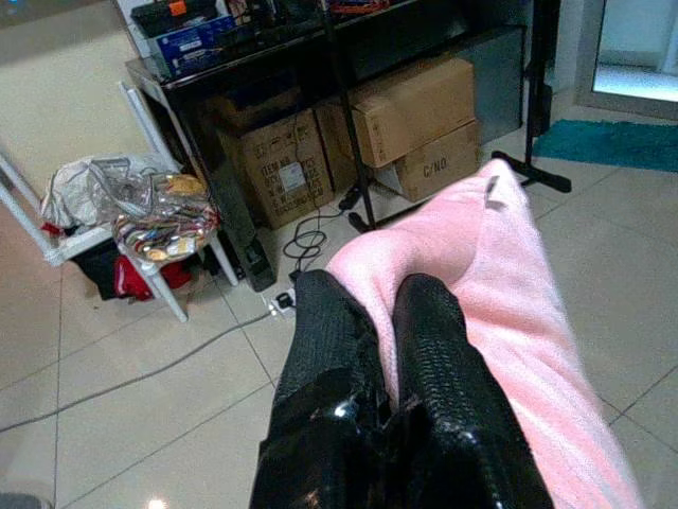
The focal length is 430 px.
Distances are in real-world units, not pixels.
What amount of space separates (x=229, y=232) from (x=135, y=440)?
60.5cm

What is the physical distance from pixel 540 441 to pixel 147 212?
121.8 cm

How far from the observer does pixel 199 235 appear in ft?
4.108

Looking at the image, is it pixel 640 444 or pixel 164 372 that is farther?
pixel 164 372

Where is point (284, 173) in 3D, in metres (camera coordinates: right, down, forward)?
(-0.205, -0.277, 1.587)

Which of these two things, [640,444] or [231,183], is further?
[231,183]

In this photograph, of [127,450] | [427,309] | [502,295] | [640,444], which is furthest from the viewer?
[127,450]

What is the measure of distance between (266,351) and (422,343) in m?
1.199

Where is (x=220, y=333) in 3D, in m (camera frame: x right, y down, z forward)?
(-0.363, 0.256, 1.311)

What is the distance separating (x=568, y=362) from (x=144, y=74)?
133.8 centimetres

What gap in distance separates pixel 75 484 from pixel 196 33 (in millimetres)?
1286

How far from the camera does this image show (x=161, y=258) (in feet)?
4.049

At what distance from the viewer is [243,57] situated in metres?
1.081

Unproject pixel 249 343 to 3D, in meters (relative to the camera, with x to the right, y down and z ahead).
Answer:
(-0.264, 0.273, 1.256)

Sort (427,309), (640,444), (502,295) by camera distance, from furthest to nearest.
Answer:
(640,444) → (502,295) → (427,309)

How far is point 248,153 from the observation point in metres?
1.494

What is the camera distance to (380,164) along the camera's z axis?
1.450 m

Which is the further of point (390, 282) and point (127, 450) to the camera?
point (127, 450)

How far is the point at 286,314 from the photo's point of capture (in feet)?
4.272

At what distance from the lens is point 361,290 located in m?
0.082

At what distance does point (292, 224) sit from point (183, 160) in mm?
453

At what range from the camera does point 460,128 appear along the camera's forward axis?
152.3 centimetres

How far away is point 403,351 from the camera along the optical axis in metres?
0.070
